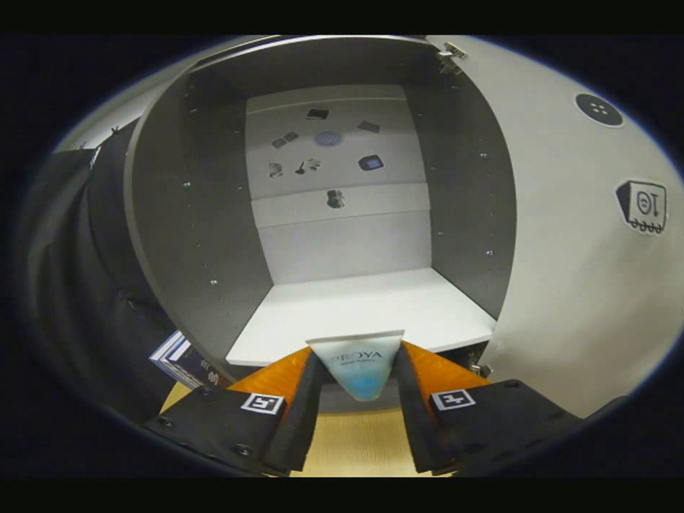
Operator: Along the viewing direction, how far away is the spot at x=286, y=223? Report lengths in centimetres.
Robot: 47.4 cm
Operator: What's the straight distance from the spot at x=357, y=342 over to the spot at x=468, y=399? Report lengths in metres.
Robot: 0.072 m
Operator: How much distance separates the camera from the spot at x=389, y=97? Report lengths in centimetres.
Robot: 40.0 cm
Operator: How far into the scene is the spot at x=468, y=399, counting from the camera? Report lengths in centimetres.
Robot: 6.2 cm
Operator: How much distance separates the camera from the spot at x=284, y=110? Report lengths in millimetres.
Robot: 410 mm
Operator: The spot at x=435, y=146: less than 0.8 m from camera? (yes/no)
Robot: yes
